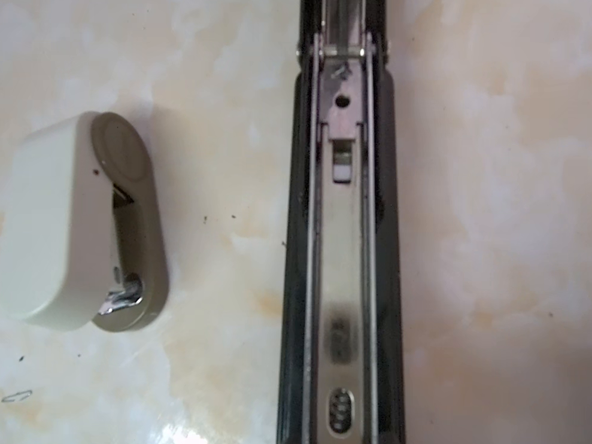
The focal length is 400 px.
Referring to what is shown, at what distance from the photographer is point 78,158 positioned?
0.122m

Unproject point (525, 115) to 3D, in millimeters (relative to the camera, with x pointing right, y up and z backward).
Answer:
(71, 31, -118)

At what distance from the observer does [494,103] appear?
4.78 inches

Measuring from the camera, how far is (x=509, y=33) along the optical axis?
0.124 meters

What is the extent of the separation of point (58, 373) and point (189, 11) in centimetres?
13.4

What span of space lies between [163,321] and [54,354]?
0.143 feet

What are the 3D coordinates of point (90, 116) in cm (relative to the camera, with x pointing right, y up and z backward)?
(-6.3, 3.1, -13.3)

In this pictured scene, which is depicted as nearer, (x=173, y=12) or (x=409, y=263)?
(x=409, y=263)

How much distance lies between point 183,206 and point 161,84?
4.8cm

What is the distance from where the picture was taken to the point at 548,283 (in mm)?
107

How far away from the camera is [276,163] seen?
14.0 cm

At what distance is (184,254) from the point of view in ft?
0.471

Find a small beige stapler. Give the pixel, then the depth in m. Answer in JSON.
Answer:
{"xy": [75, 224], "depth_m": 0.114}

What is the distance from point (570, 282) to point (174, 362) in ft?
0.407

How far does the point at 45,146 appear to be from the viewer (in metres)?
0.127

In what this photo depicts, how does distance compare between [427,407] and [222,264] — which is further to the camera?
[222,264]

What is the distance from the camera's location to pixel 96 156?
0.129 metres

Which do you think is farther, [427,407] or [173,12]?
[173,12]
